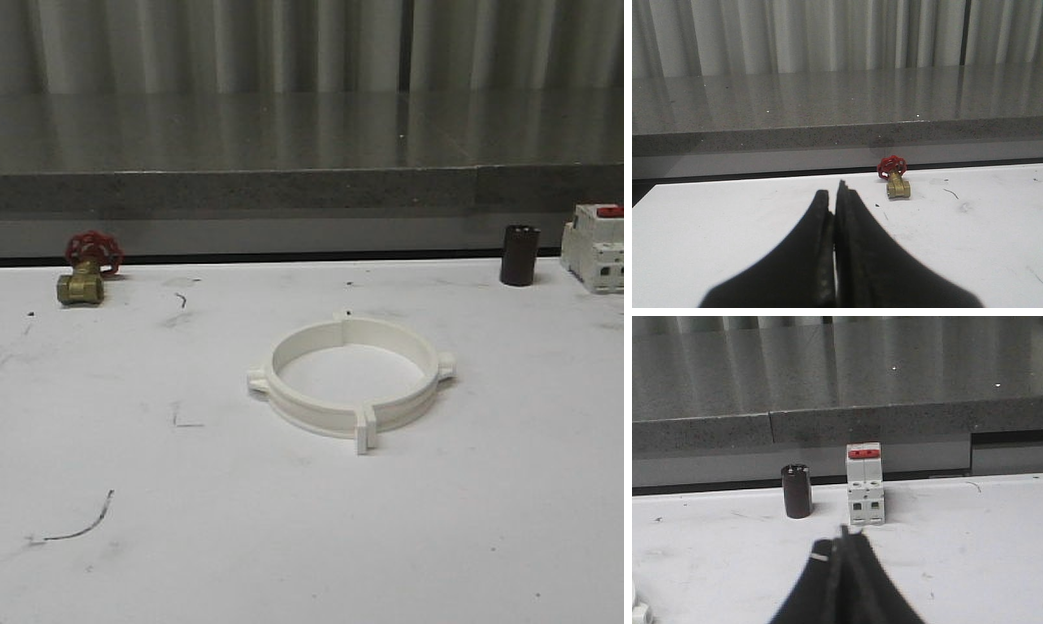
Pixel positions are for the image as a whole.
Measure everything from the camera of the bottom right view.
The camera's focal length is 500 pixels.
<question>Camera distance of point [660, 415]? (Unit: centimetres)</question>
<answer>59.3 cm</answer>
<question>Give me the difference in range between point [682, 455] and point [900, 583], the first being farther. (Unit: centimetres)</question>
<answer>16.9 cm</answer>
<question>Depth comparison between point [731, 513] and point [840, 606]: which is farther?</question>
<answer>point [731, 513]</answer>
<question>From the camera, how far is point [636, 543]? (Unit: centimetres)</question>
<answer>52.1 cm</answer>
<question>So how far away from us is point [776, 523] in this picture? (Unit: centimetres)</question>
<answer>53.2 cm</answer>
